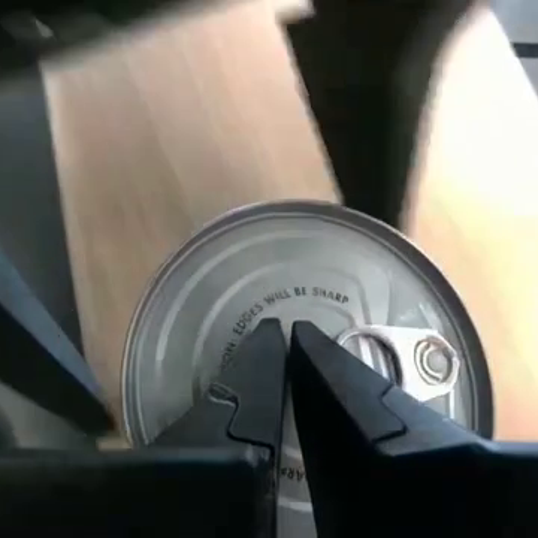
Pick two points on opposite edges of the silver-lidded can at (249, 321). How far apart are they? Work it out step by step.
Actual span ≈ 7.8 cm
Edge pixels: (131, 325), (467, 315)
Apparent span = √((467 − 131)² + (325 − 315)²) = 336 px
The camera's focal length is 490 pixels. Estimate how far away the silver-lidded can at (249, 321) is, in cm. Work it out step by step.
Depth = focal length × actual span / apparent span = 490 × 7.8 / 336 = 11.4 cm
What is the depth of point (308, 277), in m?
0.113
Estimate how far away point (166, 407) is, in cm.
10.5
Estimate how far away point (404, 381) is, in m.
0.107
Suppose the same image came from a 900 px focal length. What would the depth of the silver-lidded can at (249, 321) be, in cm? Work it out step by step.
Depth = focal length × actual span / apparent span = 900 × 7.8 / 336 = 20.9 cm
